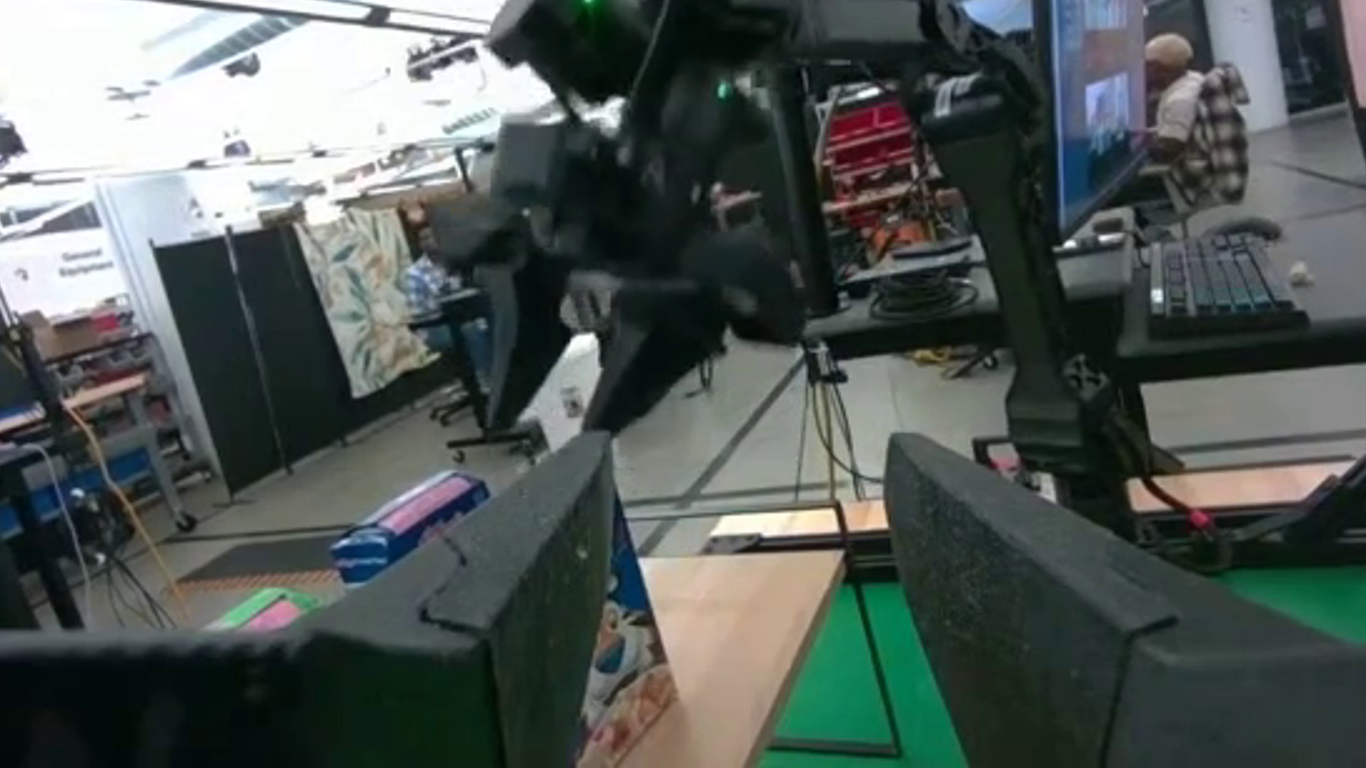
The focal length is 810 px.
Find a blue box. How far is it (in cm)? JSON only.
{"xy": [416, 516], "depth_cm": 39.0}
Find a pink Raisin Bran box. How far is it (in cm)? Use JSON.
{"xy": [629, 696], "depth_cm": 38.9}
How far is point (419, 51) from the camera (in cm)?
542.7
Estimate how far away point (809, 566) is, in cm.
49.4
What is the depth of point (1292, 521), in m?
0.60
